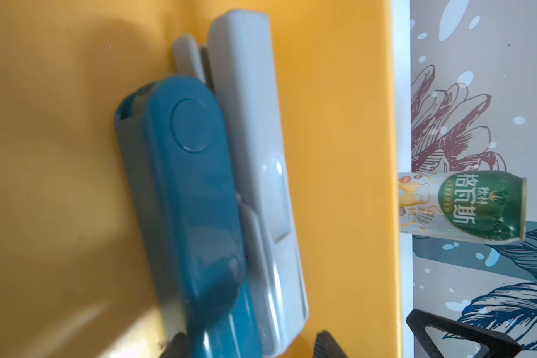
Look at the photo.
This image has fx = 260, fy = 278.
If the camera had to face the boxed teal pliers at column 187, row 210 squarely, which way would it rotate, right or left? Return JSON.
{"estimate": "left"}

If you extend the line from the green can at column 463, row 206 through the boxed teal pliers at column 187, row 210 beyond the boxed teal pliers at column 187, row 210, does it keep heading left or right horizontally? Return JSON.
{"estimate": "left"}

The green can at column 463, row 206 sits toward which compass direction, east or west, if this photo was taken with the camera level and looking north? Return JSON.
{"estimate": "east"}

